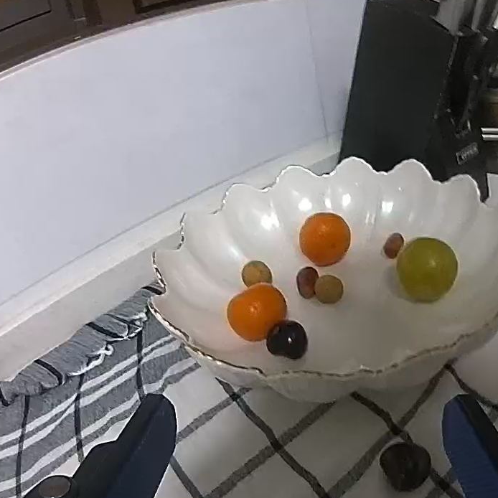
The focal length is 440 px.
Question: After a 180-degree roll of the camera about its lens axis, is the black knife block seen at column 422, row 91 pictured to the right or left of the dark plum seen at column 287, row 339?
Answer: left

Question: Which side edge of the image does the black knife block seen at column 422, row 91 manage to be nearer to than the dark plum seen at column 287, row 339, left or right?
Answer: right

